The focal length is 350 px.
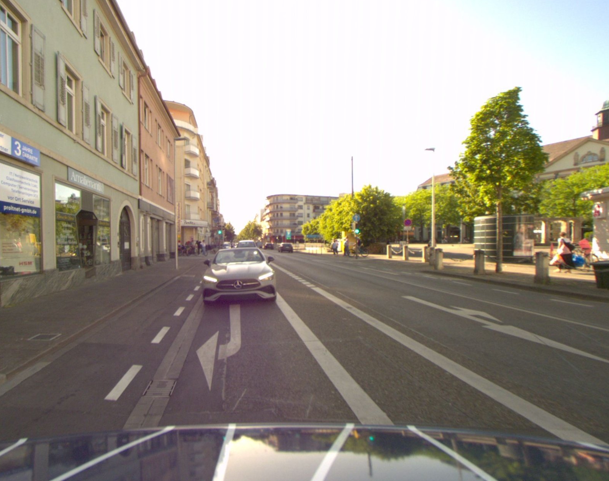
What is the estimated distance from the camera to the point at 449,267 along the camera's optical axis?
1985 centimetres

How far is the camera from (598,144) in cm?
9540

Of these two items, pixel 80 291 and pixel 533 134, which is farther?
pixel 533 134

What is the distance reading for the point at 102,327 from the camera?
19.7 ft

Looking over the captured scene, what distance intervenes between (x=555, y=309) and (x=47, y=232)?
40.9 feet

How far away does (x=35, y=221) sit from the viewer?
824cm

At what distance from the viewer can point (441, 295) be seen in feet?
33.2

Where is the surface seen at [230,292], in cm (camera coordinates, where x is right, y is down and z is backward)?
(-190, 127, -834)

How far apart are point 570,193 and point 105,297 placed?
2951 inches

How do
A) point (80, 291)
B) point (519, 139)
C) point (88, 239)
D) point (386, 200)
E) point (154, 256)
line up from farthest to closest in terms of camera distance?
point (386, 200) → point (154, 256) → point (519, 139) → point (88, 239) → point (80, 291)

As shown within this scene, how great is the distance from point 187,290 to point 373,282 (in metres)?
6.41

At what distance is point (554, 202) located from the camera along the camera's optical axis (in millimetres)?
68090

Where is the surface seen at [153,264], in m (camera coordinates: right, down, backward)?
(-9.41, 1.43, -20.00)

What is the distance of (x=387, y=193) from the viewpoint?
128 ft

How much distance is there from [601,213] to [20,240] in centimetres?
2759

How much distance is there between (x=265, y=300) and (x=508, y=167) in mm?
12607

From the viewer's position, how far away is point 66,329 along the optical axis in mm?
5579

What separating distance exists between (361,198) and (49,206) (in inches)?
1310

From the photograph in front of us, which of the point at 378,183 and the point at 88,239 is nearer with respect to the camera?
the point at 88,239

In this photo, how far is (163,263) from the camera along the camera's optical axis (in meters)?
22.3

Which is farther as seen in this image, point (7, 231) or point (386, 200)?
point (386, 200)

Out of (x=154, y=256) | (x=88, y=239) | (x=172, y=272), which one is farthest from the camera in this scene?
(x=154, y=256)

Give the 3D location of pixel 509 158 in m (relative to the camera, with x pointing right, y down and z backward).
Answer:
(7.32, -3.02, -15.04)
